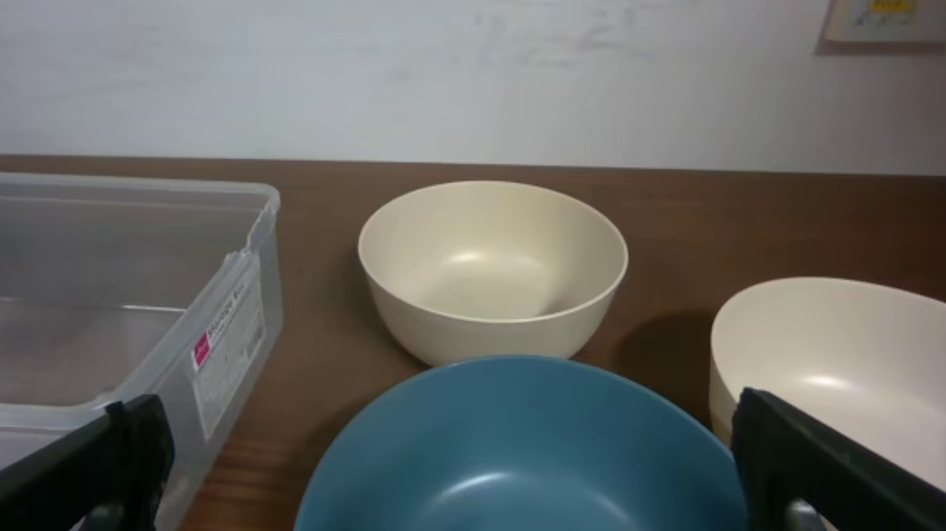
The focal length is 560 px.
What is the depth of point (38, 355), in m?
0.354
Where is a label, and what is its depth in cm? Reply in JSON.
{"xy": [227, 344], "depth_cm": 28.9}
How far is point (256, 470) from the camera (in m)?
0.283
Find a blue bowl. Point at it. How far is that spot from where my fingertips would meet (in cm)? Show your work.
Where the fingertips would meet: at (436, 425), depth ≈ 9.5 cm
Blue bowl: at (513, 443), depth ≈ 26.4 cm
Ahead = object depth − fingertip depth = 26.4 − 9.5 = 16.9 cm
Right of the fingertips ≈ 3.6 cm
Down from the fingertips ≈ 7.1 cm
Distance = √(ahead² + right² + down²) = √(16.9² + 3.6² + 7.1²) = 18.7 cm
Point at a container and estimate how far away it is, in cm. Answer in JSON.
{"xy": [91, 294], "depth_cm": 40.2}
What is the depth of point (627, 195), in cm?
56.6
